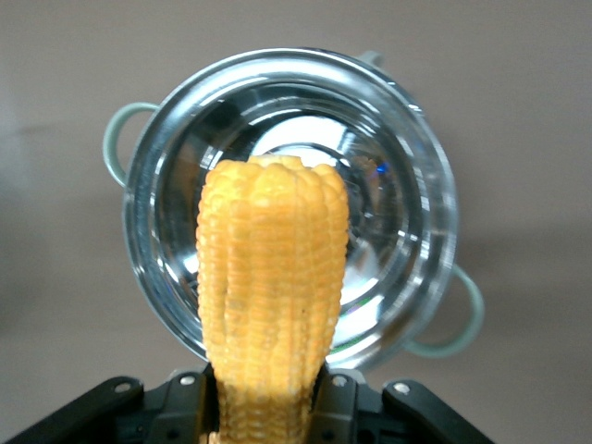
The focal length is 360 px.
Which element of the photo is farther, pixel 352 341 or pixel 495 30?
pixel 495 30

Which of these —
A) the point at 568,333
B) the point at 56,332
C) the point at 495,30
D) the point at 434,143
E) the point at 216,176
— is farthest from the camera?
the point at 56,332

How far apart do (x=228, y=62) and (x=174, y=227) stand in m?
0.13

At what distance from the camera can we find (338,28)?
0.35 m

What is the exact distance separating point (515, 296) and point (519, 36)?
24.5cm

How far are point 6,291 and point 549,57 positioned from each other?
67.7 cm

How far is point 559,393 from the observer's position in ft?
1.17

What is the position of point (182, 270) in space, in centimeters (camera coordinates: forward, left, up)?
(28.7, 9.3, -3.8)

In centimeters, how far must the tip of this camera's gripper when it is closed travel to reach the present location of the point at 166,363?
33.2

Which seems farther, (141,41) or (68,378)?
(68,378)

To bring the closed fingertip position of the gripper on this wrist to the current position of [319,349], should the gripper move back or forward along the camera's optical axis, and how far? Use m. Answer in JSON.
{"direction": "back", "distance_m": 0.044}

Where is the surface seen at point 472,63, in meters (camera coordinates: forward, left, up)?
(0.332, -0.163, 0.150)

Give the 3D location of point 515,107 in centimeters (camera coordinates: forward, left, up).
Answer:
(33.0, -20.2, 10.8)

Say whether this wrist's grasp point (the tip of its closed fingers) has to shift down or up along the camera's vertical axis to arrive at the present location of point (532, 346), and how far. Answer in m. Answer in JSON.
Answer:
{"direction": "down", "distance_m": 0.064}

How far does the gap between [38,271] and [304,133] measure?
397 mm

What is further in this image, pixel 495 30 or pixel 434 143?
pixel 495 30

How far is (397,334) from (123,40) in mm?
410

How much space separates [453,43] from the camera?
1.092 feet

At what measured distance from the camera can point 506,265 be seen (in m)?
0.35

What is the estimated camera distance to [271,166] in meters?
0.11

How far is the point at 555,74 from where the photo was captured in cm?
32.1

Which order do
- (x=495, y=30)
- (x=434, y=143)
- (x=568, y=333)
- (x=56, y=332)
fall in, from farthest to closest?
(x=56, y=332) → (x=568, y=333) → (x=495, y=30) → (x=434, y=143)

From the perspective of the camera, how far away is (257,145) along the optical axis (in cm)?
30.7

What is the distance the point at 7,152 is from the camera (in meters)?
0.44

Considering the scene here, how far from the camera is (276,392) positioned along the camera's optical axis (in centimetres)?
11.6

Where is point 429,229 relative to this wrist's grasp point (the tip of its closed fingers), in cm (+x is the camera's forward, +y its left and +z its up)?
(6.8, -9.6, 5.6)

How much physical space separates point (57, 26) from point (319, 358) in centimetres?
48.4
